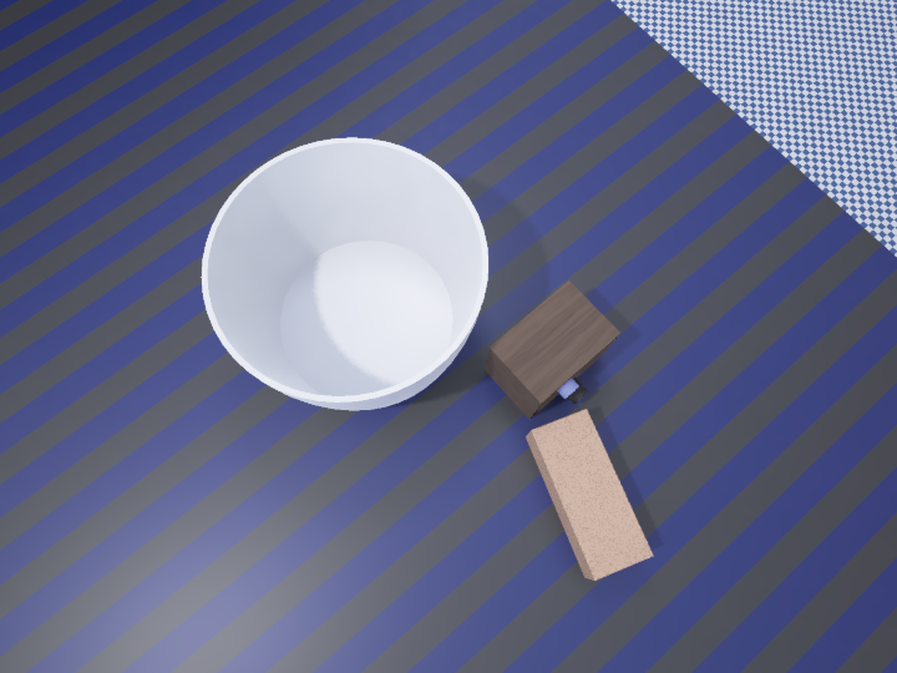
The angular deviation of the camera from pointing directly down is 17 deg.
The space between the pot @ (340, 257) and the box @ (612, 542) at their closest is 9 centimetres.
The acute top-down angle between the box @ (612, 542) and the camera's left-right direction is 69 deg.
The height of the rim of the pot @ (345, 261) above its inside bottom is 14 centimetres.
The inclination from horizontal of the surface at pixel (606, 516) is 0 deg.
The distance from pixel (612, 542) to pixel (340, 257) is 38 centimetres.
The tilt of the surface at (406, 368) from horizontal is 0 deg.
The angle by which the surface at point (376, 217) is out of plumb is 12 deg.
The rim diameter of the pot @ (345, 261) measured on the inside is 22 centimetres.
